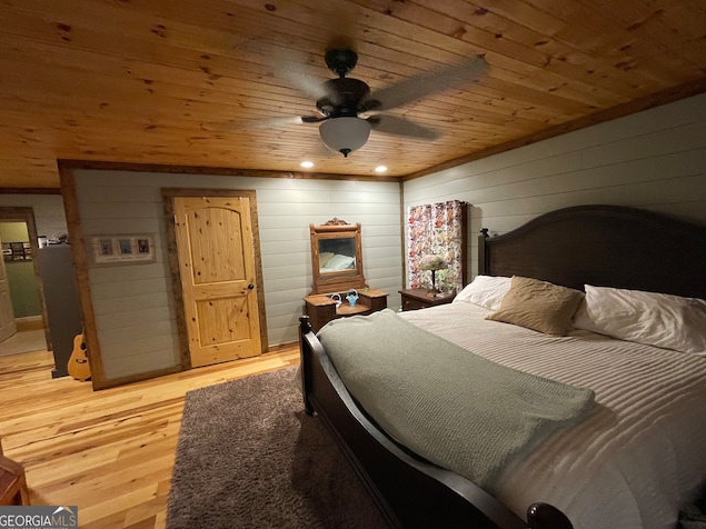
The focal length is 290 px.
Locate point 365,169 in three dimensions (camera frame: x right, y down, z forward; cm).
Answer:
(16, -122, 380)

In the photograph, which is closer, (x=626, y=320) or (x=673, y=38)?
(x=673, y=38)

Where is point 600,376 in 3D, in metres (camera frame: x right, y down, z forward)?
(1.16, 0.53, 1.38)

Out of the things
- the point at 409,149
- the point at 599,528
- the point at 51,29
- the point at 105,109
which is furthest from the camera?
the point at 409,149

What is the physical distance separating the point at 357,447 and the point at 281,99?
199 centimetres

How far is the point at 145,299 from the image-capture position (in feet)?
10.4

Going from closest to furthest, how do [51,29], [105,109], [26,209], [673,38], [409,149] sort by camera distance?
1. [51,29]
2. [673,38]
3. [105,109]
4. [409,149]
5. [26,209]

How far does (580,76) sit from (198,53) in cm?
200

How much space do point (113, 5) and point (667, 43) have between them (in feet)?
7.65

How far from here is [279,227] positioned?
147 inches

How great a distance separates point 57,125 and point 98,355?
219cm

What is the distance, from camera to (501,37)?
128 centimetres

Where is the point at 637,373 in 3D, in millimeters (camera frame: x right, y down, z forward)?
(1334, 513, 1374)

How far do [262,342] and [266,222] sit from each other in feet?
4.95

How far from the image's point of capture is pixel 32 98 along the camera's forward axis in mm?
1619

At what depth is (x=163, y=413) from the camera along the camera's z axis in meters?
2.54

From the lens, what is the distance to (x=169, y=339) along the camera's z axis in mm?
3289

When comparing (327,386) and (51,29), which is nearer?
(51,29)

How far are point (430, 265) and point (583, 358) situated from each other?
6.22ft

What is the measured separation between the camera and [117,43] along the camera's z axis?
1208mm

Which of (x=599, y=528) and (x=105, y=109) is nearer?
(x=599, y=528)

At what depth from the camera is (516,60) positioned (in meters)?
1.46

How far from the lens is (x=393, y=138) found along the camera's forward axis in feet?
8.31
